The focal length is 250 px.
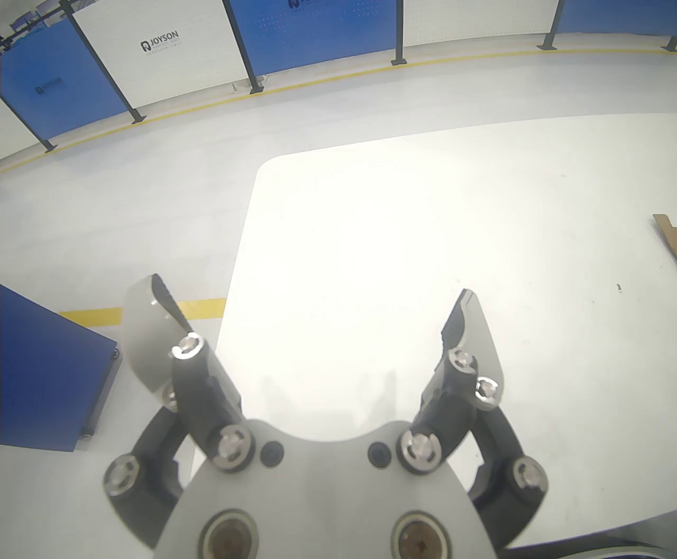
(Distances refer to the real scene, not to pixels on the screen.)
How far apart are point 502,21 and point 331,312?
3.522 metres

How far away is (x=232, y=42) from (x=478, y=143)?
3.164 meters

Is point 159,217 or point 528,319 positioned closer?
point 528,319

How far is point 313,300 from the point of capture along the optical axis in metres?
0.328

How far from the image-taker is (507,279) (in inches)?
11.77

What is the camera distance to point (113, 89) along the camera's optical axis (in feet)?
8.842

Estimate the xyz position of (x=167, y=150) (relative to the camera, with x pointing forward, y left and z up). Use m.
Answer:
(2.313, 1.519, 1.218)

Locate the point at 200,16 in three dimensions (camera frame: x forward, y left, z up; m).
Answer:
(2.203, 1.230, 2.504)

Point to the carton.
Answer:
(668, 233)

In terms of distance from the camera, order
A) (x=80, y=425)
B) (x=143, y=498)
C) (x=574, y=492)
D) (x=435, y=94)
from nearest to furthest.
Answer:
(x=143, y=498) < (x=574, y=492) < (x=80, y=425) < (x=435, y=94)

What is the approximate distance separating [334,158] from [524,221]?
34.9cm

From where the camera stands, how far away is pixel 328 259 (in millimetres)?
362

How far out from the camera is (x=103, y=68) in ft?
8.189

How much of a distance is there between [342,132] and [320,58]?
140.3 centimetres

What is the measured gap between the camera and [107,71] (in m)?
2.533

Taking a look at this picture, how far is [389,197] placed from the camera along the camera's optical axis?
0.415 m

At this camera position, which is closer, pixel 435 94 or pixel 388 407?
pixel 388 407

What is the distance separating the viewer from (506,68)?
211.6 cm
